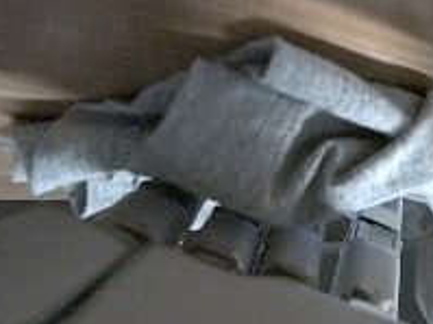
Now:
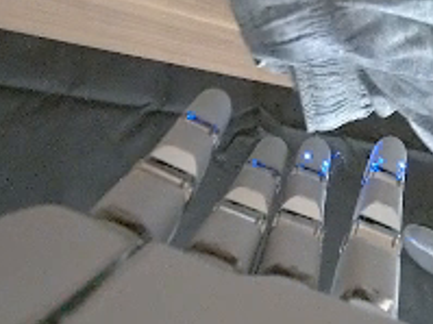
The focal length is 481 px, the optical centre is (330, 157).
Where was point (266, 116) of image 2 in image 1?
hidden
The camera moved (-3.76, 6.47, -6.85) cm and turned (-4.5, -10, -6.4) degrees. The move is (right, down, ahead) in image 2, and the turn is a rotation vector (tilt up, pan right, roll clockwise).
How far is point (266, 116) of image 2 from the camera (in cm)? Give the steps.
Match in image 1: hidden, so can't triangulate
Depth ~ 56.3 cm
